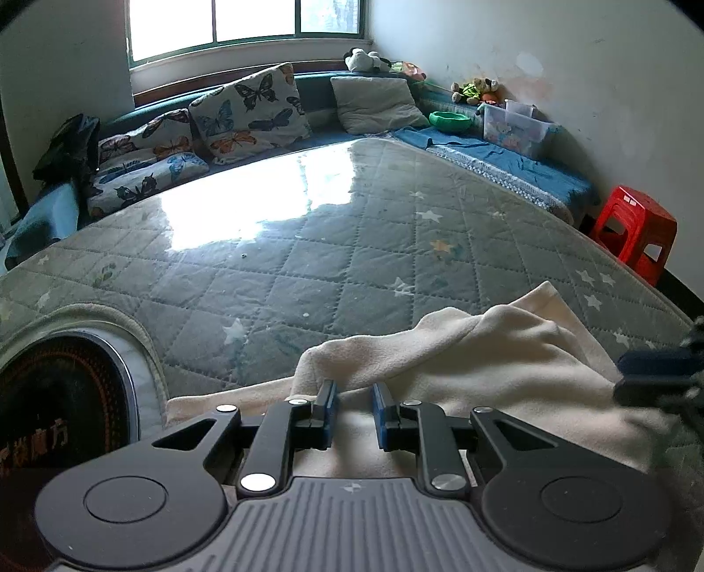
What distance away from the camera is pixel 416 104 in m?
1.98

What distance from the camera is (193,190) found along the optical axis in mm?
397

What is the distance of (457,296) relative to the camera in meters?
0.25

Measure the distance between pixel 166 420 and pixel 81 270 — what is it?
0.25 m

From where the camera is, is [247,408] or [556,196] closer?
[247,408]

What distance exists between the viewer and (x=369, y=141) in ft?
1.79

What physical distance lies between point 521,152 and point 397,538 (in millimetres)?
2039

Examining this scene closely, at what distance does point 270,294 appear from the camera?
247mm

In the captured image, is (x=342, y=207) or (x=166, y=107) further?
(x=166, y=107)

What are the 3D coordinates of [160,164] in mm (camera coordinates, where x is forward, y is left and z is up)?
(1181, 868, 657)

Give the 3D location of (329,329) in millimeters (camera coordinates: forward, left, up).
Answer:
(225, 18, -12)

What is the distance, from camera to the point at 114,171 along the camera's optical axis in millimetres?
1083

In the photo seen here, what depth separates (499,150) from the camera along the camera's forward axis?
1.58m

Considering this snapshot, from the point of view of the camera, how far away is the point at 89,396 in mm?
175

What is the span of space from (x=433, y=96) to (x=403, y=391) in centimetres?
243.2

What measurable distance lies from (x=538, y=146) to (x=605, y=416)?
6.216 feet

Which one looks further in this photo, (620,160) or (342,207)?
(620,160)
